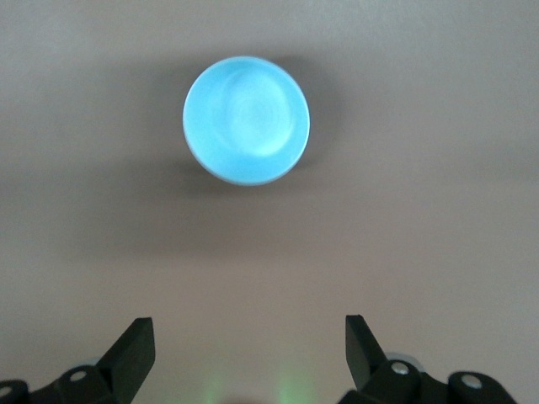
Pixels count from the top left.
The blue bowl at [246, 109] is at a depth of 14 inches.
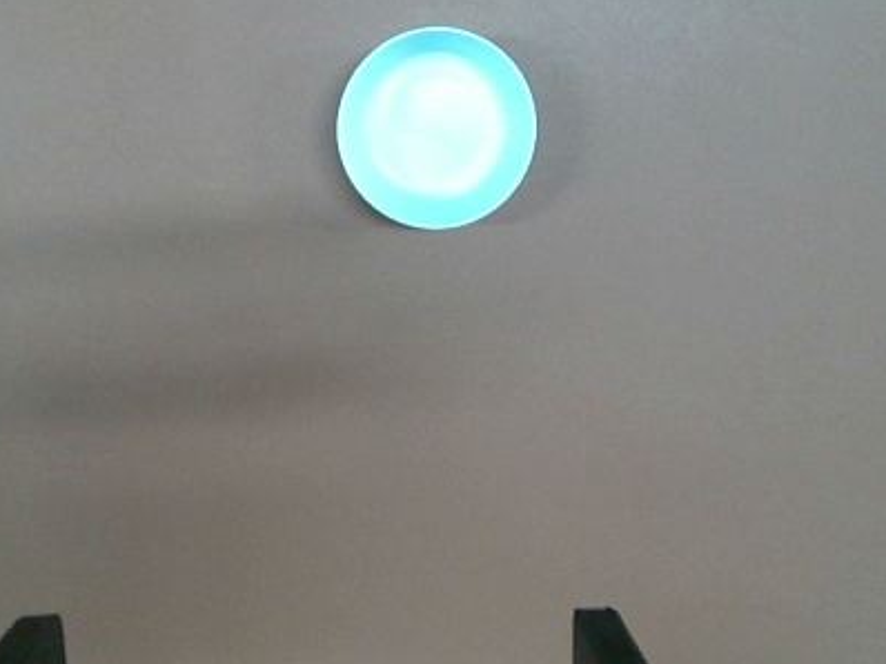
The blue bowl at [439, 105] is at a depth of 22 inches.
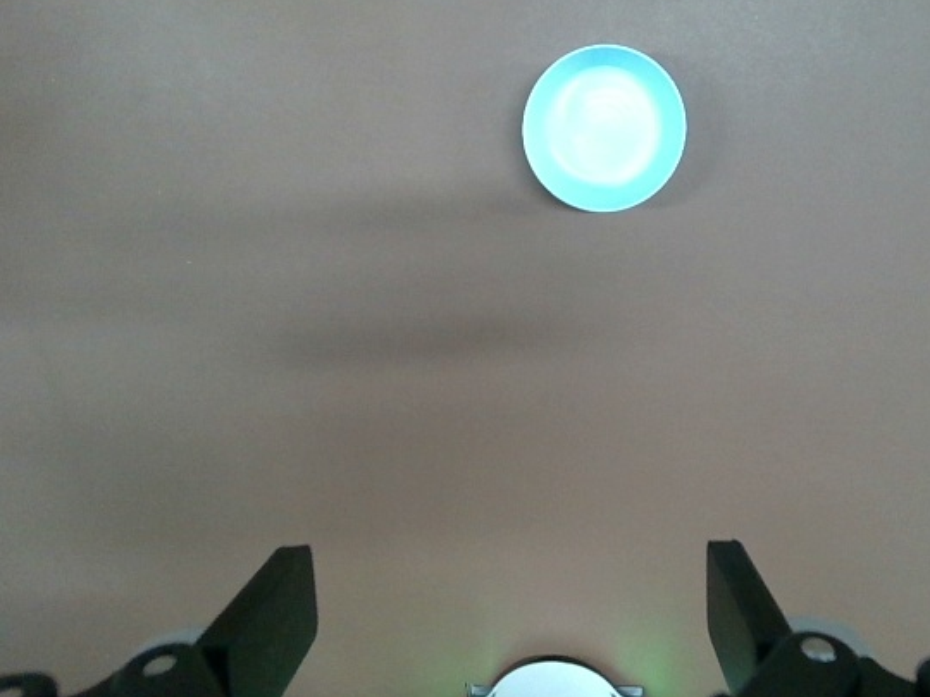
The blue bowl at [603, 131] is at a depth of 21 inches.
